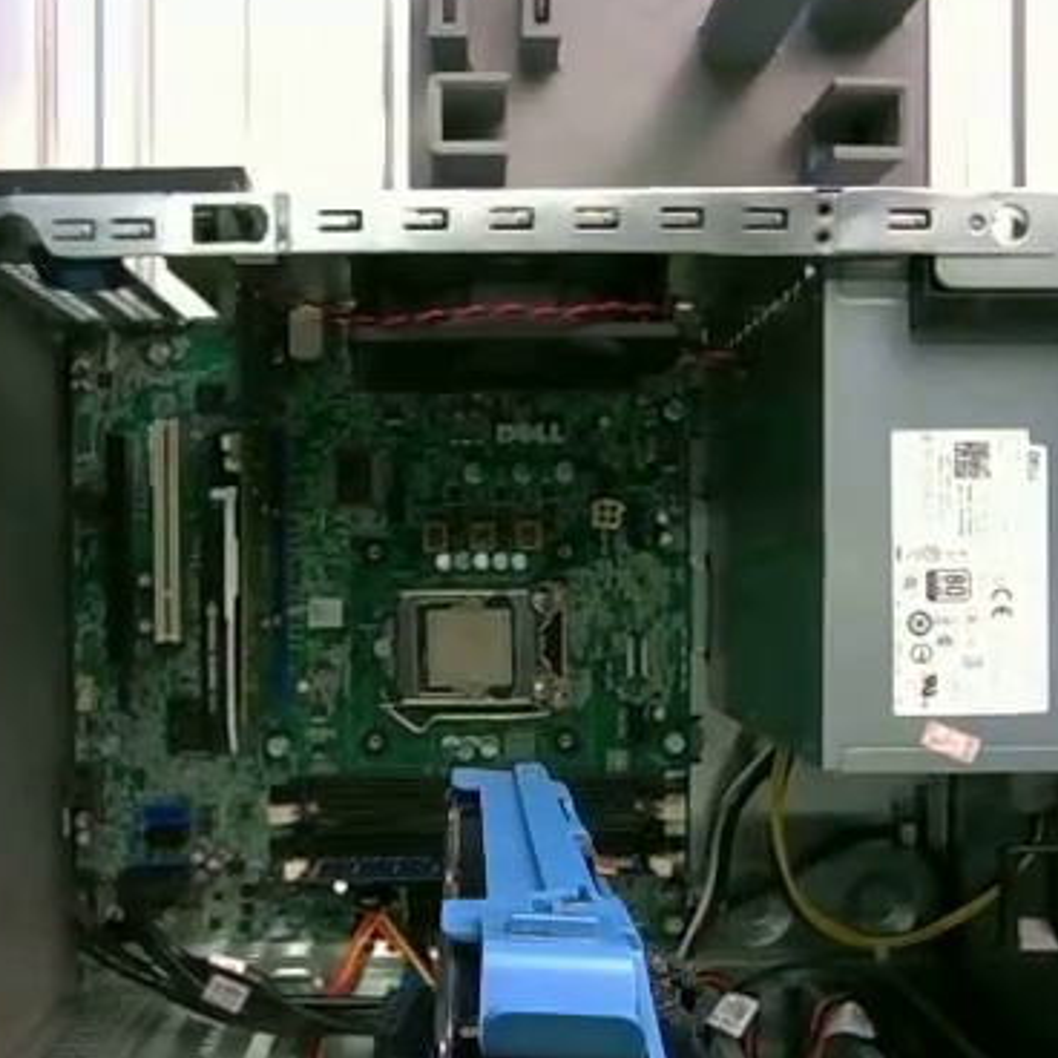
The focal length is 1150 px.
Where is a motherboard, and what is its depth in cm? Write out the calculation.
Location: (355, 590)
Endpoints: (77, 630), (692, 625)
Span in the image = √((692 − 77)² + (630 − 625)²) = 615 px
Real span ≈ 24.2 cm
Depth = focal length × real span ÷ span in the image = 1150 × 24.2 ÷ 615 = 45.3 cm
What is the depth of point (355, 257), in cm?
29.5
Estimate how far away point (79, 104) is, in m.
0.46
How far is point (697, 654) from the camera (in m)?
0.46
